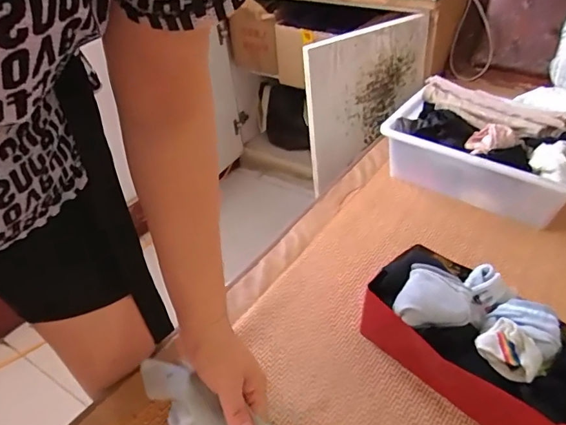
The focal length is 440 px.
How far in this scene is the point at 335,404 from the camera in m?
0.528

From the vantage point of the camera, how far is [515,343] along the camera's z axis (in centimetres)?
47.0

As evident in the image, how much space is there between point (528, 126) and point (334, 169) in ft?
1.654

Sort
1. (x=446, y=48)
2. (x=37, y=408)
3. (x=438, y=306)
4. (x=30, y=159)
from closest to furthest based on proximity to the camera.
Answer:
(x=30, y=159) < (x=438, y=306) < (x=37, y=408) < (x=446, y=48)

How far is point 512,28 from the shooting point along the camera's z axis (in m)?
1.206

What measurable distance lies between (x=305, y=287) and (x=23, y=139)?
43.9cm

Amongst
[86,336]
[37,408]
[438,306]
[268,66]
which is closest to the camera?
[438,306]

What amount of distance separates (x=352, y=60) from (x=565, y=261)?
640 mm

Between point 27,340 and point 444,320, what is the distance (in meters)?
1.132

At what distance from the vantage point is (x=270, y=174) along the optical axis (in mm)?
1747

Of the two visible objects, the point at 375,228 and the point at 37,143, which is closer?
the point at 37,143

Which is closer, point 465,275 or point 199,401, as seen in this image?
point 199,401

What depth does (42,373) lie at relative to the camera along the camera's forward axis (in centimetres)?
114.7

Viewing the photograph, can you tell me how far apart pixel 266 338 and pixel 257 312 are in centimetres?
5.0

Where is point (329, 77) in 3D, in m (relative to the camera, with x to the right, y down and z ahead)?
(0.110, -0.313, 1.064)

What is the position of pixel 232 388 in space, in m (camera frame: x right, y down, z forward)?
(-0.046, 0.162, 0.397)

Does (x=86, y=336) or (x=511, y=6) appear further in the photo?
(x=511, y=6)

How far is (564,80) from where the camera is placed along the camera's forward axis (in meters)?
1.030

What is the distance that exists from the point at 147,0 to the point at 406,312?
1.338ft

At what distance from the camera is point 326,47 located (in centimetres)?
104.0

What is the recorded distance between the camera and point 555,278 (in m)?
0.686

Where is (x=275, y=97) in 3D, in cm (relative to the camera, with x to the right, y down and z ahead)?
(-2.8, -42.6, 170.4)

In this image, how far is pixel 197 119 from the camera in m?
0.395
